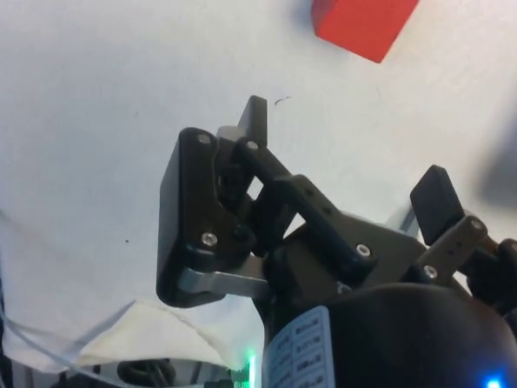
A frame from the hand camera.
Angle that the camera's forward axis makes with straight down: 36°
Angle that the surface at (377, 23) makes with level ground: 2°
